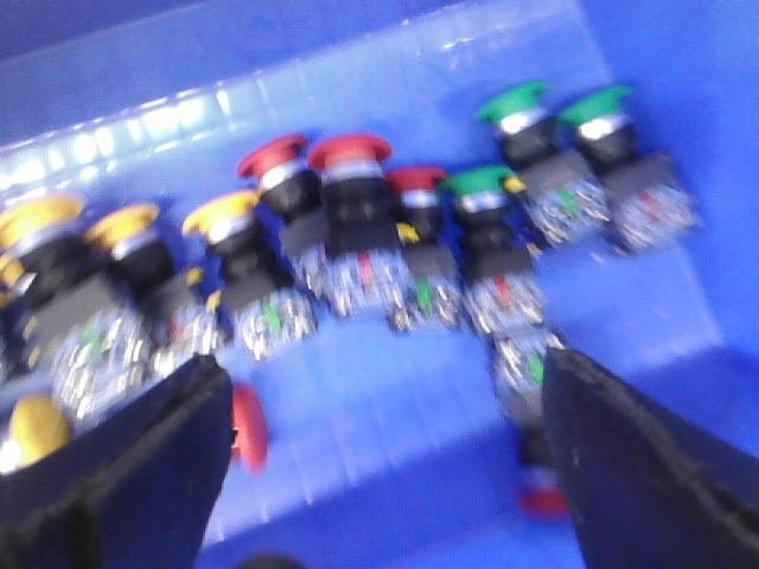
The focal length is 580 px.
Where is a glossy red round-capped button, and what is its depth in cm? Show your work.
Location: (282, 148)
Edge pixels: (237, 174), (306, 137)
Span in the image = sqrt((306 - 237)^2 + (174 - 137)^2) = 78 px
Physical span ≈ 3.6 cm
Distance = focal length * physical span / span in the image = 580 * 3.6 / 78 = 26.8 cm
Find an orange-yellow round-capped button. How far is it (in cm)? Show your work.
Location: (131, 219)
Edge pixels: (115, 211), (130, 235)
Span in the image = sqrt((130 - 115)^2 + (235 - 211)^2) = 28 px
Physical span ≈ 1.2 cm
Distance = focal length * physical span / span in the image = 580 * 1.2 / 28 = 24.9 cm
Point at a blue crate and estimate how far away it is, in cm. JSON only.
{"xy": [391, 473], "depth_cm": 28.2}
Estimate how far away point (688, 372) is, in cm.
29.0
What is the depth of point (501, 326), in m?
0.266
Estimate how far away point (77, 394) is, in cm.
23.1
